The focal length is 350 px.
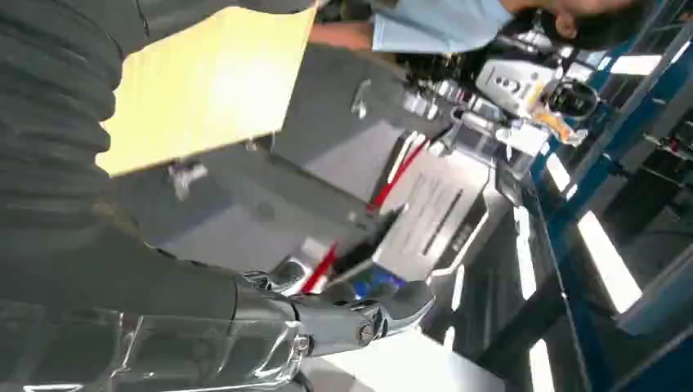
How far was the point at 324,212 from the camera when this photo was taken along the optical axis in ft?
5.206

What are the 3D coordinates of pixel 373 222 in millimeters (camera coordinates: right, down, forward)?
(120, 107, 1585)

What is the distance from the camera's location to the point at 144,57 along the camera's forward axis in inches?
15.23

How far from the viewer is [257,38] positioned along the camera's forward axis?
0.546m

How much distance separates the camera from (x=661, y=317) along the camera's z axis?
2171 millimetres

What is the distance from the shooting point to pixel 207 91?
50.2 cm

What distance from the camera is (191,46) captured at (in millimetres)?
438

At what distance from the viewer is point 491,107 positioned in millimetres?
2170

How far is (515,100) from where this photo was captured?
197.3cm

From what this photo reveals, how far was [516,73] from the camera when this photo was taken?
6.259 feet

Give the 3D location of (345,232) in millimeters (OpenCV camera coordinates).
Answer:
(-8, 149, 1564)

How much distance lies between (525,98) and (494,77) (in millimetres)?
208

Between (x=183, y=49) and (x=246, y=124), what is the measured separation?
0.204m

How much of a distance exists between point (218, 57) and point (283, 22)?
0.150 meters

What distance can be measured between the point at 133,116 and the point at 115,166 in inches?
2.47

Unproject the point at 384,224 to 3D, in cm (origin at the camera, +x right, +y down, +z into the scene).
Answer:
(16.7, 11.8, 158.3)
